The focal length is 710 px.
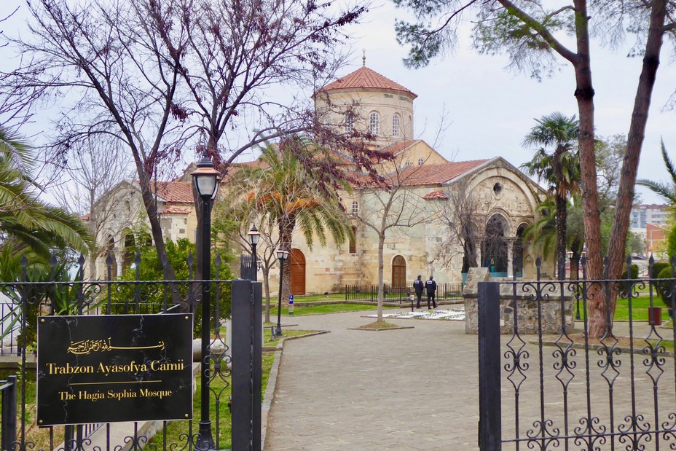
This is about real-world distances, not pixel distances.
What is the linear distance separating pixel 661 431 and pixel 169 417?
12.6ft

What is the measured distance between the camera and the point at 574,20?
584 inches

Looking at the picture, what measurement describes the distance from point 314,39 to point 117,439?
9.03 m

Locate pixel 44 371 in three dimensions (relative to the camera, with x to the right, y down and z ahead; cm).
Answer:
(-207, 103, 497)

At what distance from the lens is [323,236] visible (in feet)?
101

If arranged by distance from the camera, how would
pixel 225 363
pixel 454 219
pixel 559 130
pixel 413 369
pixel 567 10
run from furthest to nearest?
pixel 454 219 → pixel 559 130 → pixel 567 10 → pixel 413 369 → pixel 225 363

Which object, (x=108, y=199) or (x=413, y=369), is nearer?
(x=413, y=369)

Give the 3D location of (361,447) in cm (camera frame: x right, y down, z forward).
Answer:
(23, 215, 685)

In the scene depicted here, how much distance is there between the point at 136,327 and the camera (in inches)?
201

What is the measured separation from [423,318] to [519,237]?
1781cm

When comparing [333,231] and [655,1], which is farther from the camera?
[333,231]

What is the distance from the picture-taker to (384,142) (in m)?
41.1

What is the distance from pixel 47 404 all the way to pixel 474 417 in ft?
16.2

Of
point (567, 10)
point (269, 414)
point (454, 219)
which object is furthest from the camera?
point (454, 219)

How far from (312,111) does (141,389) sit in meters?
9.07

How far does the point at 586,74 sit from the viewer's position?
15.1 m

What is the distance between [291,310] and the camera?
28484 mm

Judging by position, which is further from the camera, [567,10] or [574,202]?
[574,202]

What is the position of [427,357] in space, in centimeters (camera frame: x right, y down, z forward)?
(180, 265, 1423)

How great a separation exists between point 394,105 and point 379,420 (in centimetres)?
3442

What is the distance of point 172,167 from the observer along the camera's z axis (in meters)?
12.4

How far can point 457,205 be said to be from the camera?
1405 inches

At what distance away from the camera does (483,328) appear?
5.31 m
